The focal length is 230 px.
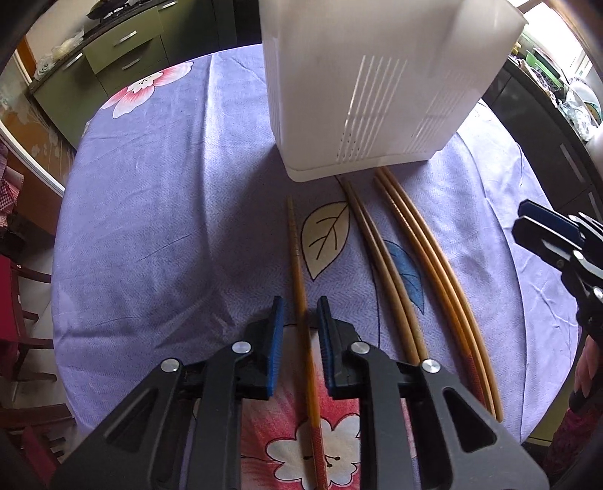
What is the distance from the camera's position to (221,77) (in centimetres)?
20.0

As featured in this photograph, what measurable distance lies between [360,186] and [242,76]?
18.6 centimetres

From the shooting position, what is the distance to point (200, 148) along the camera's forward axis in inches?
6.39

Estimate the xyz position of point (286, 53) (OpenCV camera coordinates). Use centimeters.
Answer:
(-0.5, -7.2, 6.4)

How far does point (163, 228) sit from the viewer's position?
141 mm

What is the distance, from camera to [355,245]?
0.142 meters

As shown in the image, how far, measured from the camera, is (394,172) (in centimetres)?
16.1

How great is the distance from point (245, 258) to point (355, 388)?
0.315 feet

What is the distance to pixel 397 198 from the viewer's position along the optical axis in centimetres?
15.0

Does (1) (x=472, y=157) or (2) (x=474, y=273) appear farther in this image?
(1) (x=472, y=157)

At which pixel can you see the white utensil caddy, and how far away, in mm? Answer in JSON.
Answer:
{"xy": [377, 83], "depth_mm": 81}

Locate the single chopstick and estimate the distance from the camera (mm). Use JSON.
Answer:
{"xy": [298, 264], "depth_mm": 135}

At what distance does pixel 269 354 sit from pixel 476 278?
6.21 inches

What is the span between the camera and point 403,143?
13.4 centimetres

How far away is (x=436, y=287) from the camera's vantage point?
133mm

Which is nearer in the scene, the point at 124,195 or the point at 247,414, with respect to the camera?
the point at 247,414

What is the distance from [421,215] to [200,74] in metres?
0.288

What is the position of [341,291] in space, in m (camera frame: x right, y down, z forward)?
(0.025, 0.026, 0.132)

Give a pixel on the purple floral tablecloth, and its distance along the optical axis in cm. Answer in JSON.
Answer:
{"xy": [158, 211], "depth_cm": 14.5}
